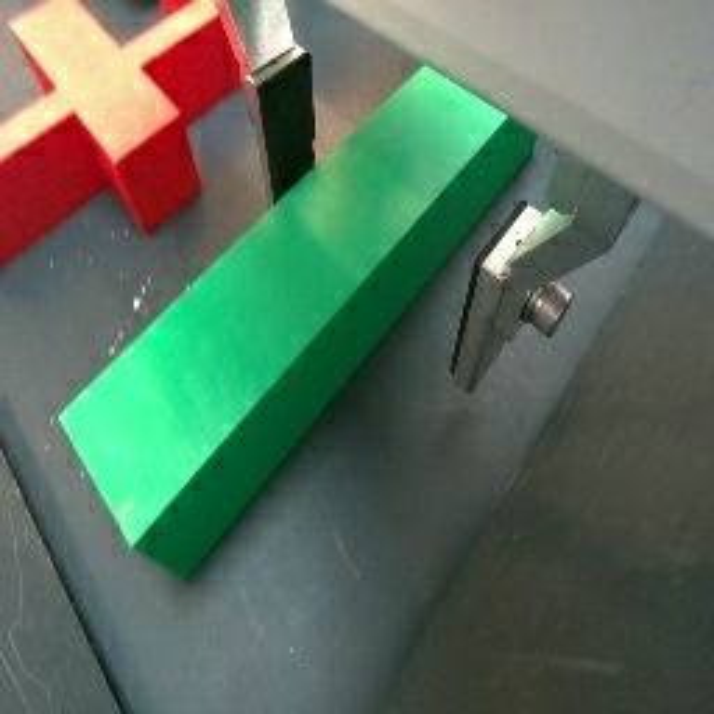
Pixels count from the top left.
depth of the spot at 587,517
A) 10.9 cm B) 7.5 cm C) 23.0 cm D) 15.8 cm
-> A) 10.9 cm
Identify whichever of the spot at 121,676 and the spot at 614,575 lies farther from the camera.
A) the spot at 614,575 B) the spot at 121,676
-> B) the spot at 121,676
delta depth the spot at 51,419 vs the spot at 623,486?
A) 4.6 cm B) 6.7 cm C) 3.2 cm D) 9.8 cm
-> A) 4.6 cm
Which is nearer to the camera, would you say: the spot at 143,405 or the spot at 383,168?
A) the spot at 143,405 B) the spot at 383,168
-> A) the spot at 143,405
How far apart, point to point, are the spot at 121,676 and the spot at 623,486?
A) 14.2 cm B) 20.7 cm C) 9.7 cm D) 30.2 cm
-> A) 14.2 cm
